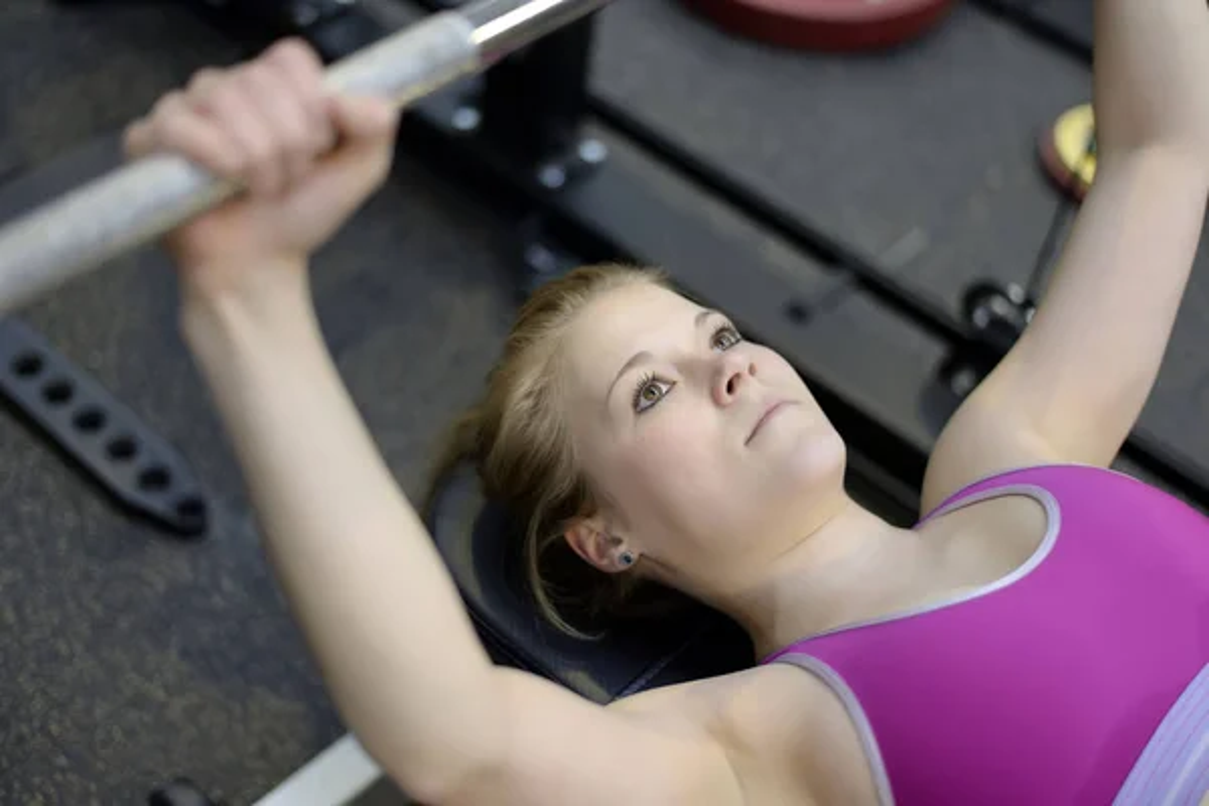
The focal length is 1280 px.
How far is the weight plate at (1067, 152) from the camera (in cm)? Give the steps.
Edge pixels: (1071, 107), (1078, 201)
Real size ≈ 16.3 cm
Size in the image = √((1078 − 1071)² + (201 − 107)²) = 94 px
Depth = focal length × real size / size in the image = 1280 × 16.3 / 94 = 222.0 cm
